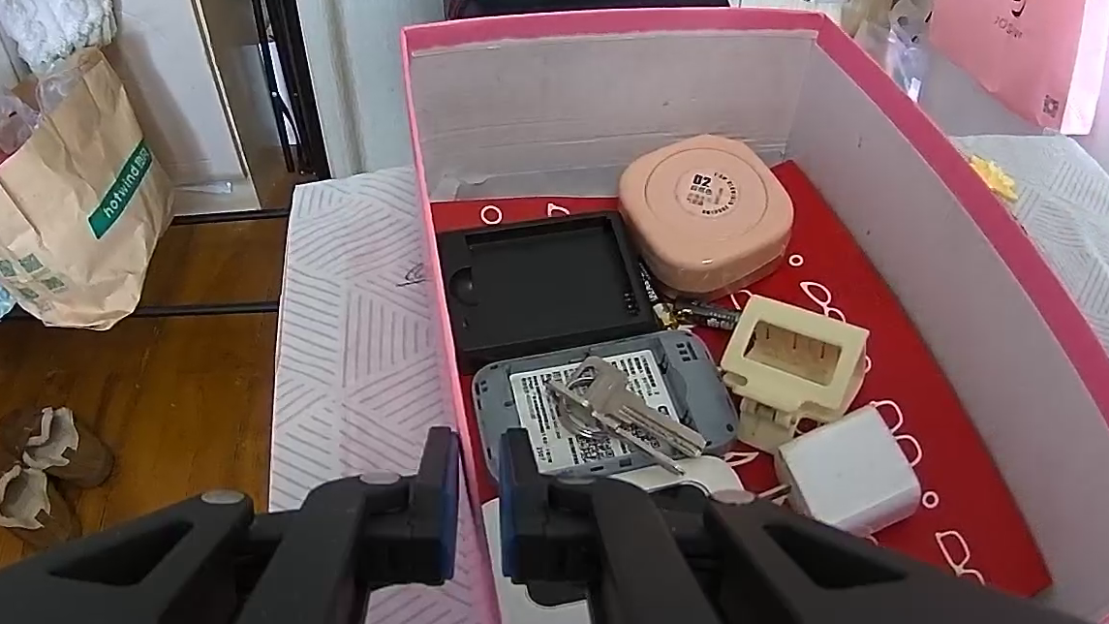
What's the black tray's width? approximately 0.084 meters
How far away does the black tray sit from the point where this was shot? approximately 0.303 meters
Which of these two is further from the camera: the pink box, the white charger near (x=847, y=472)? the pink box
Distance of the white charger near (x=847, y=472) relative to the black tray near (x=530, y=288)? approximately 0.149 meters
